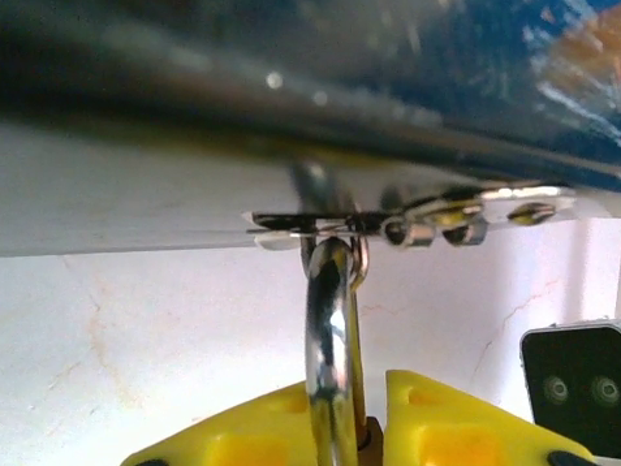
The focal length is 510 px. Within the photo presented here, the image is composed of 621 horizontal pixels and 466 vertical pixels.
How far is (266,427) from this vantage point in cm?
7.4

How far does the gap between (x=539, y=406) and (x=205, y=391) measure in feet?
0.385

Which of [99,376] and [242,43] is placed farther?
[99,376]

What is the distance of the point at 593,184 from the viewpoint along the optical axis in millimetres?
65

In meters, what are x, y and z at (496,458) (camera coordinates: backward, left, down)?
(-0.064, -0.023, 0.028)

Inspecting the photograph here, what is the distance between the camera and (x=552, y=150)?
58mm

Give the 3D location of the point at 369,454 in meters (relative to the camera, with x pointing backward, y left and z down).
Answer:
(-0.071, -0.008, 0.030)

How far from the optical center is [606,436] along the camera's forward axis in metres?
0.161

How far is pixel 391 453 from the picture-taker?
65mm

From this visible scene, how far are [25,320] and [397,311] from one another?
0.487 ft

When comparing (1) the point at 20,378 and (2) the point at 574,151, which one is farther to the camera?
(1) the point at 20,378

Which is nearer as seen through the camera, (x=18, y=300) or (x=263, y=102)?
(x=263, y=102)

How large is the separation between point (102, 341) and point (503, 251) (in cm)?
24.1

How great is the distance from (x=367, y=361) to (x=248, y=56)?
190 mm

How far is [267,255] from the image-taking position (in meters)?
0.172

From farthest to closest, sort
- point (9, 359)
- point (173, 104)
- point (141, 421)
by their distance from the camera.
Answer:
point (141, 421) → point (9, 359) → point (173, 104)

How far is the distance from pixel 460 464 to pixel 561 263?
35.7 centimetres

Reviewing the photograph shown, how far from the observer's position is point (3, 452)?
0.395 ft

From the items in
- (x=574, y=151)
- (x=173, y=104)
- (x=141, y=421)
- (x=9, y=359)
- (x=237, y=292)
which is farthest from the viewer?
(x=237, y=292)

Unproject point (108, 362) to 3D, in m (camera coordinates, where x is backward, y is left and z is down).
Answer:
(-0.136, 0.051, 0.033)

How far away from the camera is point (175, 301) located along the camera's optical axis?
0.486 feet

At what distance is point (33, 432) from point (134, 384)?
0.081 ft

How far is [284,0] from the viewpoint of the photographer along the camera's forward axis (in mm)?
40
